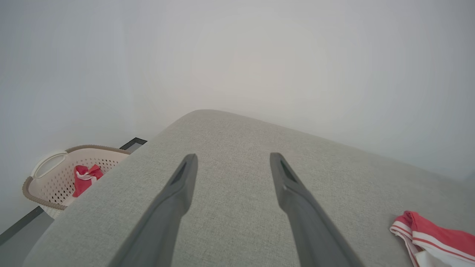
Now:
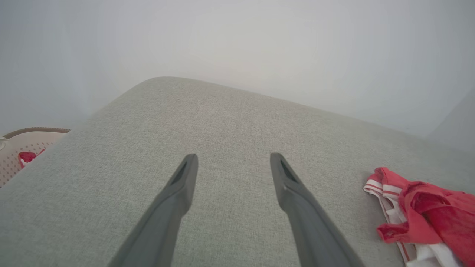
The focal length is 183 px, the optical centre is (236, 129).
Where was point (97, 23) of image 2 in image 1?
[152, 61]
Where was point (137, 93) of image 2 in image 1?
[185, 124]
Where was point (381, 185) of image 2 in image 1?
[410, 230]
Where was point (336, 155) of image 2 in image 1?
[367, 195]
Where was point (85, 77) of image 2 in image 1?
[135, 103]
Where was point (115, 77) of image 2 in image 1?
[161, 105]
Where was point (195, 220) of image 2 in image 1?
[238, 244]
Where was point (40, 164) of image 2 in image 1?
[113, 183]
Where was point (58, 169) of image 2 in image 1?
[128, 189]
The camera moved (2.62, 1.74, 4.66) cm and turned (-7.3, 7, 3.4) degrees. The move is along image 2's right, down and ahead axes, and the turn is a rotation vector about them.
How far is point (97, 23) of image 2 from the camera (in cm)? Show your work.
Match in image 1: (152, 61)
Lens distortion: too large to triangulate
Estimated depth: about 54.0 cm
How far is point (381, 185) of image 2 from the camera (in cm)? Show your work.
Match in image 1: (410, 230)
Lens distortion: too large to triangulate
Estimated depth: about 24.8 cm
